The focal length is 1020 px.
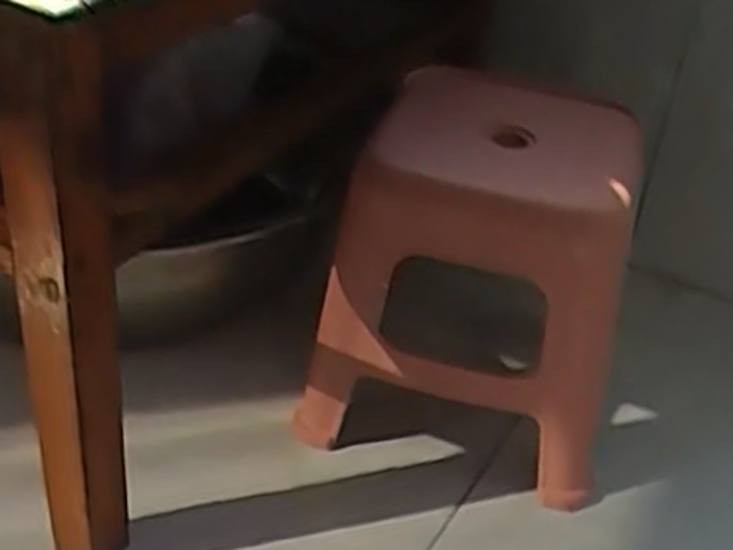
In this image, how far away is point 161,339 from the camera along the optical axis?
1070 millimetres

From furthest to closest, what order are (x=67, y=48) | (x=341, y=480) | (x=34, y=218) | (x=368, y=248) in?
(x=341, y=480) > (x=368, y=248) > (x=34, y=218) > (x=67, y=48)

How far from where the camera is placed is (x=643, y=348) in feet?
4.319

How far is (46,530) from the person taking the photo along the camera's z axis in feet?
2.864

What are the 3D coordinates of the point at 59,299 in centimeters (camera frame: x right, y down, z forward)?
(-20.3, 1.6, 68.0)

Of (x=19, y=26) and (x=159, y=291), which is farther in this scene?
(x=159, y=291)

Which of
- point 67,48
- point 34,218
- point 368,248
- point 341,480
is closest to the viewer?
point 67,48

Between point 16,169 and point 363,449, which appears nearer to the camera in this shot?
point 16,169

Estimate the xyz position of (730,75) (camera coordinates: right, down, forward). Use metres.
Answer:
(0.463, -0.254, 1.275)

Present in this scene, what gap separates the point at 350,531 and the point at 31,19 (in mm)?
528

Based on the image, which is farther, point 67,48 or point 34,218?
point 34,218

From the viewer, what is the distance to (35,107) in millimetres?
669

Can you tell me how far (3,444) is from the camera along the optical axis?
93.7 cm

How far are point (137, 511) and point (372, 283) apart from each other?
29.0cm

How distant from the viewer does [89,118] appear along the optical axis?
66.0 centimetres

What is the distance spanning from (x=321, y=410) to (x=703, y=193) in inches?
26.08

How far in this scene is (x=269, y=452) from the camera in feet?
3.249

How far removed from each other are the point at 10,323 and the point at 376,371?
0.376 meters

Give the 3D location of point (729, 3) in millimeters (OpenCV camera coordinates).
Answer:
(438, -328, 1212)

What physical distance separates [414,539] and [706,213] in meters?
0.701

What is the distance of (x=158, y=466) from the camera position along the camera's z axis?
0.964 metres

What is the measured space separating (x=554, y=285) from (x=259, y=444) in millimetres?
331

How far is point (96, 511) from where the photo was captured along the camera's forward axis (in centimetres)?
82.4
